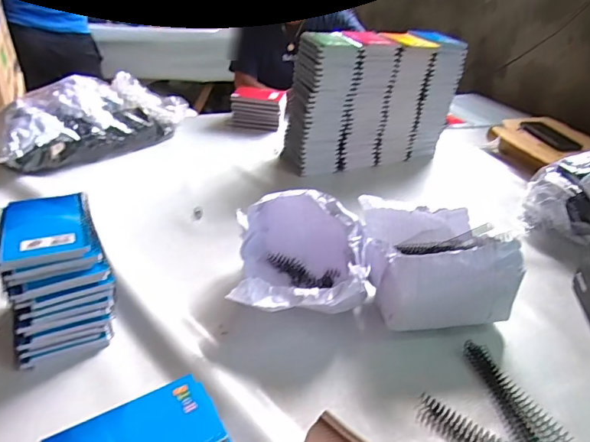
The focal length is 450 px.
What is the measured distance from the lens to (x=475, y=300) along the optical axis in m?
0.580

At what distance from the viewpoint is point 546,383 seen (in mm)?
537

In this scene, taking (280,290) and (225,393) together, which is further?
(280,290)

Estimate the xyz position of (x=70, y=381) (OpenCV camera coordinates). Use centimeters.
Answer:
(-25.3, 18.3, 53.2)

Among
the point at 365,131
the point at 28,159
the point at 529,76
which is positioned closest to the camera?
the point at 28,159

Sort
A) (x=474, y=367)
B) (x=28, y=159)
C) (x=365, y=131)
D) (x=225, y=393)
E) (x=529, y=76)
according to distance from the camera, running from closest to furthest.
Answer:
(x=225, y=393), (x=474, y=367), (x=28, y=159), (x=365, y=131), (x=529, y=76)

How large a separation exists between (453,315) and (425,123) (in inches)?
25.28

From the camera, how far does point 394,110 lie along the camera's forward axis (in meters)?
1.055

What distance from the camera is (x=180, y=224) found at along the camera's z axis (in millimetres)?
815

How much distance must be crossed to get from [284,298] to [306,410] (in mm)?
133

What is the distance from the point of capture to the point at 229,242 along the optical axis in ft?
2.568

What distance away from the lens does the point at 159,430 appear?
1.319 ft

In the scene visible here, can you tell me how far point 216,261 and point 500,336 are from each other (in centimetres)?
43.9

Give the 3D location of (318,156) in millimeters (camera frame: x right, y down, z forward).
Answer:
(55, -147, 1022)

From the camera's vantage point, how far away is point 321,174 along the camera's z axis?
1047 mm

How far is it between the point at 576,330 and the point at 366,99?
24.79 inches

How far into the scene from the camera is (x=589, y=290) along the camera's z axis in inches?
25.81

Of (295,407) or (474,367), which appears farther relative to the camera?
(474,367)

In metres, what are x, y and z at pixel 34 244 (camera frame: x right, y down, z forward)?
(-0.280, 0.025, 0.508)

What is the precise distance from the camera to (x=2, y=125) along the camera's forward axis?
36.75 inches

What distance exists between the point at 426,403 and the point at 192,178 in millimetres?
688

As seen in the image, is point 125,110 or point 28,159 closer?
point 28,159

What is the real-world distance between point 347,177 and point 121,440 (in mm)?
796
